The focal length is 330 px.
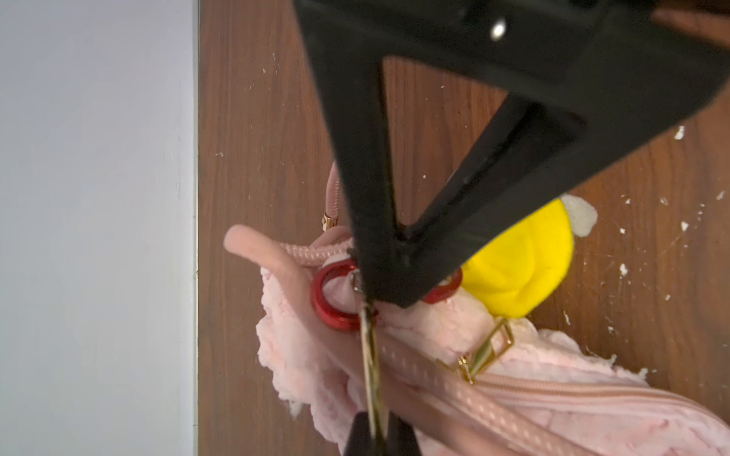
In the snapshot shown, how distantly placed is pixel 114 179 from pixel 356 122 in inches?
20.45

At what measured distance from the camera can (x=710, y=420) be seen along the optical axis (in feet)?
0.46

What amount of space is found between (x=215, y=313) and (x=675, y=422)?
1.551 feet

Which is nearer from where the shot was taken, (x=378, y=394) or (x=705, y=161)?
(x=378, y=394)

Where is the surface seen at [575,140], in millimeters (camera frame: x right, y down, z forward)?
(36, -14, 55)

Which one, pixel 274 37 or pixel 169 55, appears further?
pixel 169 55

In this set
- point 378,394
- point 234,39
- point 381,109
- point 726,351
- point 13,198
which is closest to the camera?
point 381,109

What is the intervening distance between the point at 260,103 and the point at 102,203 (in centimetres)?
24.0

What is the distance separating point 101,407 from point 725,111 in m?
0.67

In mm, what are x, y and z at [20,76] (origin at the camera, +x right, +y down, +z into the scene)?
(-378, -158, 378)

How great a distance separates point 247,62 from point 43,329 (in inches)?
15.53

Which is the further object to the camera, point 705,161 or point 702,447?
point 705,161

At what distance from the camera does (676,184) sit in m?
0.18

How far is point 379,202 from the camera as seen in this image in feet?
0.24

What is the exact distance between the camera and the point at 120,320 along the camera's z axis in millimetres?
471

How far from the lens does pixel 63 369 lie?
43.1 centimetres

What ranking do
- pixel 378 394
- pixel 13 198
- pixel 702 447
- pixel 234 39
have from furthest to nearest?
pixel 234 39, pixel 13 198, pixel 702 447, pixel 378 394

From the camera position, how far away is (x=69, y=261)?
42.8 centimetres

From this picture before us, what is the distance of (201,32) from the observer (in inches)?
22.29

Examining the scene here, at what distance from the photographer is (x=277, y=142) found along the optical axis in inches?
16.05

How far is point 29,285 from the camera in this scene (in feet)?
1.31

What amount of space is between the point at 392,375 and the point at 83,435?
21.76 inches

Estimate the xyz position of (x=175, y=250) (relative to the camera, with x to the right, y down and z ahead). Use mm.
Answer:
(-283, 31, 517)
